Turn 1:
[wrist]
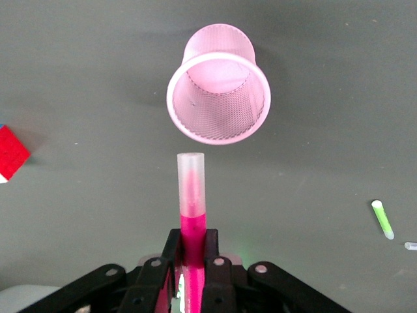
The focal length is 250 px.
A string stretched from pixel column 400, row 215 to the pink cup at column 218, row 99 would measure 42.9 cm.
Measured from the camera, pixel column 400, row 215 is 47.5 cm away.
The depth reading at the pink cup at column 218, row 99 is 30.5 cm.
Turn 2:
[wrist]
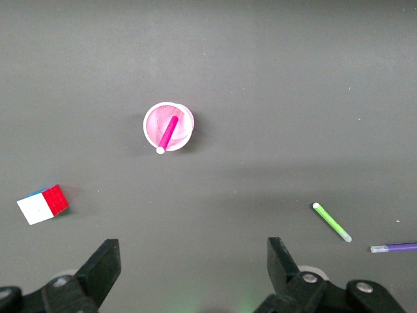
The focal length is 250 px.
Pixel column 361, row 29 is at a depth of 50.9 cm.
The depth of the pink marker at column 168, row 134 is 48.2 cm.
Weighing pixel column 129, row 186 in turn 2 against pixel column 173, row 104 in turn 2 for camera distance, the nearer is pixel column 173, row 104 in turn 2.
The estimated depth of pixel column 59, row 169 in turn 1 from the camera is 42.2 cm.
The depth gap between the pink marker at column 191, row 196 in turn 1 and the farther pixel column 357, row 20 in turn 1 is 11.6 cm.
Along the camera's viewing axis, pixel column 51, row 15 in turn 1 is 26.4 cm out.
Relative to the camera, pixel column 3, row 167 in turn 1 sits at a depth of 35.1 cm.
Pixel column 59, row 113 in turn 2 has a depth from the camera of 55.7 cm.
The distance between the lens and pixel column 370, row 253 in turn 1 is 57.6 cm.
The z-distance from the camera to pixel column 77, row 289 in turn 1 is 9.9 cm.
